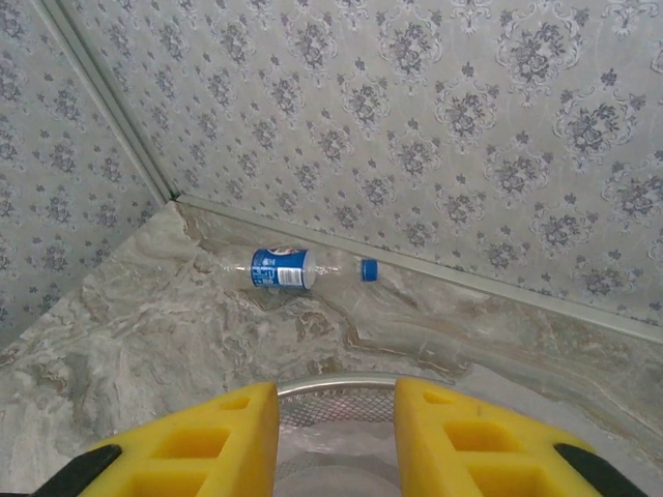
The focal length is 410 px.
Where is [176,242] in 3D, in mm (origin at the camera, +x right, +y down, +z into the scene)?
(-277, -11, 715)

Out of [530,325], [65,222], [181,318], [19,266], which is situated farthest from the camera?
[65,222]

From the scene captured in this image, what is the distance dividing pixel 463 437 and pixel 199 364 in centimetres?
51.7

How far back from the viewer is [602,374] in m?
0.435

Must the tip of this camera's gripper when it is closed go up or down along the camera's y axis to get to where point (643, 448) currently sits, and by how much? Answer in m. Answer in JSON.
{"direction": "down", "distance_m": 0.155}

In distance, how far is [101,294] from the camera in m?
0.658

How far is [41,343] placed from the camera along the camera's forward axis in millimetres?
609

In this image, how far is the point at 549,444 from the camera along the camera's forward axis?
0.062 meters

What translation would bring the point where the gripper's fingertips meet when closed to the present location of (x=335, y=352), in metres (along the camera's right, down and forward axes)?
(0.002, 0.095, 0.418)

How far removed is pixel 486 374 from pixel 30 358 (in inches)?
25.04

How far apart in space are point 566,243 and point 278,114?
39.6cm

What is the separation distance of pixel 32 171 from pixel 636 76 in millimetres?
786

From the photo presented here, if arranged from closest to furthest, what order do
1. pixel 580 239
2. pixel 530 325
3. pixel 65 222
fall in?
pixel 580 239
pixel 530 325
pixel 65 222

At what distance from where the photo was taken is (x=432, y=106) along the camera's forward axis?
42.7 centimetres

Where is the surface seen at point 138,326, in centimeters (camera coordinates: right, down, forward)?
(-28.9, 11.5, 59.7)

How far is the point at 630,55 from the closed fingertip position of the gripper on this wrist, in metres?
0.370

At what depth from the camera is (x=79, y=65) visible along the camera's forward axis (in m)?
0.648

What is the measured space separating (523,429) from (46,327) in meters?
0.747

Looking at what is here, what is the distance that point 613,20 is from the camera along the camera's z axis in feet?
0.997

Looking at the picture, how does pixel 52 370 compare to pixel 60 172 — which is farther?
pixel 60 172

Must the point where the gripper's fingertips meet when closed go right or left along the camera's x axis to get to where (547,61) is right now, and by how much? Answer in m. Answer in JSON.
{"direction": "right", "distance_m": 0.184}

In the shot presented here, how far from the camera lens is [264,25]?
46.0 cm

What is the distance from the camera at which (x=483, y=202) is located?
0.483 meters

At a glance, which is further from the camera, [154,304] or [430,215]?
[154,304]

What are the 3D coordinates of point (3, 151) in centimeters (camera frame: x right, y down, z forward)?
(-49.0, -14.5, 59.6)

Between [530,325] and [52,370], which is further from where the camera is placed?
[52,370]

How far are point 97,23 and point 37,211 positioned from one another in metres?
0.312
